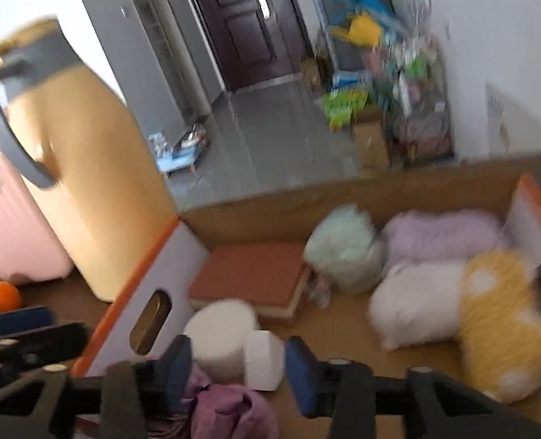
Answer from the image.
- In the actual world, the spot at pixel (414, 321) is how far from the spot at pixel (538, 241)? Use a full sentence.
- In the real scene, the spot at pixel (414, 321) and the spot at pixel (538, 241) are separated by 11.7 cm, point to point.
- If I'm looking through this camera, how far away is the spot at pixel (110, 30)? Use a full sentence.
- The z-distance from the camera to the spot at pixel (110, 30) is 243.5 cm.
- From where this photo was taken, how far away is the spot at pixel (359, 321)? Use a full sentence.
- Measured from the camera, the spot at pixel (359, 321) is 28.5 cm away.
- Which has the lower depth value, the spot at pixel (538, 241) or the spot at pixel (479, 231)? Use a full sentence.
- The nearer to the camera, of the spot at pixel (538, 241) and the spot at pixel (479, 231), is the spot at pixel (538, 241).
- Which is at less depth: the spot at pixel (516, 342) or the spot at pixel (526, 272)? Use a full sentence.
- Checking the spot at pixel (516, 342) against the spot at pixel (526, 272), the one with less depth is the spot at pixel (516, 342).
- Compute the depth of the spot at pixel (414, 321) in camera coordinates. Use a full sentence.
- Seen from the camera, the spot at pixel (414, 321) lies at a depth of 23.1 cm.
- Checking: how far is the spot at pixel (359, 321) from the spot at pixel (110, 30)? Reply in plain English.
- Straight-line distance, the spot at pixel (359, 321) to the spot at pixel (110, 30): 290.9 cm.
